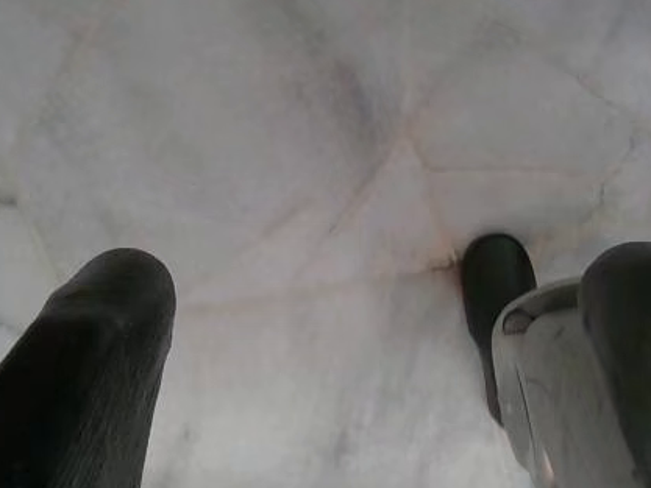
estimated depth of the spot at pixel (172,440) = 62 centimetres
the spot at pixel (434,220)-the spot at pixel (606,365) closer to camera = the spot at pixel (606,365)
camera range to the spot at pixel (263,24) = 59 centimetres
